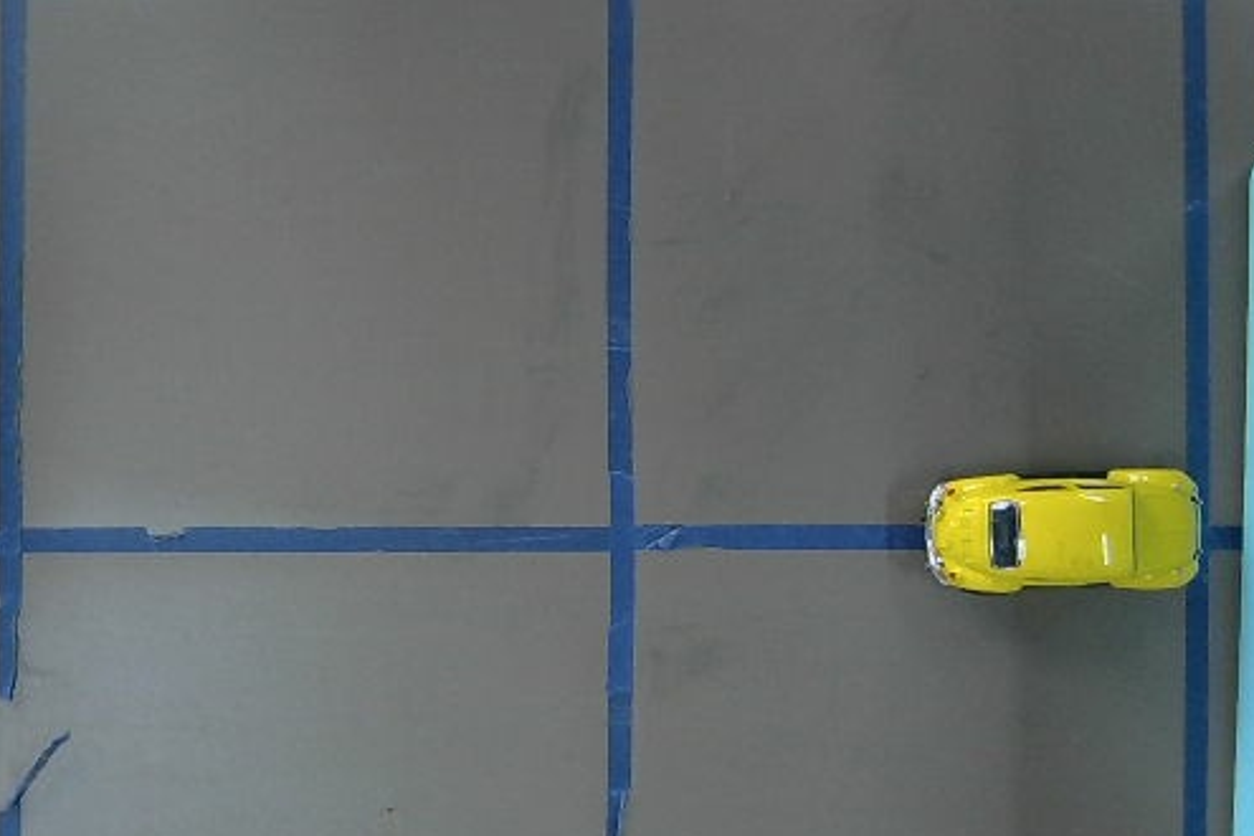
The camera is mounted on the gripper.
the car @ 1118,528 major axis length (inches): 4.1
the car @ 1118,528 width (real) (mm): 42
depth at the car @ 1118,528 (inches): 17.4
